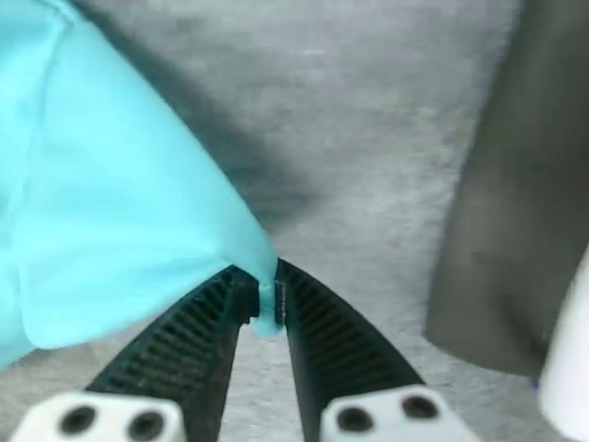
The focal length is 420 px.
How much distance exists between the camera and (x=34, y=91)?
130 mm

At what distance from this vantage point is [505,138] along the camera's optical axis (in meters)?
0.124

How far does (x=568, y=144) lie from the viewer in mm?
118

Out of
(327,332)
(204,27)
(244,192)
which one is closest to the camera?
(327,332)

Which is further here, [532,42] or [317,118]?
[317,118]

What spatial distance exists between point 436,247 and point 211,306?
9.4 centimetres

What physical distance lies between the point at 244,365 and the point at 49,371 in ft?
0.333

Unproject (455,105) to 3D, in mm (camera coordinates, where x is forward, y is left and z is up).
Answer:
(134, -53, 35)

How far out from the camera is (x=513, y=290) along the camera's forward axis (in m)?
0.141

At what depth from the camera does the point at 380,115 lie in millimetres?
137

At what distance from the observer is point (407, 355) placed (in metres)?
0.193

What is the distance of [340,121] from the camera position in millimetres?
138

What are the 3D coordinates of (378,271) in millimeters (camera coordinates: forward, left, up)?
(169, -36, -22)

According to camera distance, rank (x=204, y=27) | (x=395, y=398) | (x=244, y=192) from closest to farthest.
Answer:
(x=395, y=398)
(x=204, y=27)
(x=244, y=192)

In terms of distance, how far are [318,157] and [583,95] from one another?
3.03 inches

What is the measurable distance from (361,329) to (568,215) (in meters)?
0.077

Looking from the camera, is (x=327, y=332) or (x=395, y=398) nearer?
(x=395, y=398)

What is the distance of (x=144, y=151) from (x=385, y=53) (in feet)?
0.257

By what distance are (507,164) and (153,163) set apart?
0.350 feet

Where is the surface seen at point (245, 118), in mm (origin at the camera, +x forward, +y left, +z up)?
(140, 15, 33)

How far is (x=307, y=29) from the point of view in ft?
0.410

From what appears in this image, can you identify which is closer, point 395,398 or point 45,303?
point 395,398

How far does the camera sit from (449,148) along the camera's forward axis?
0.463ft
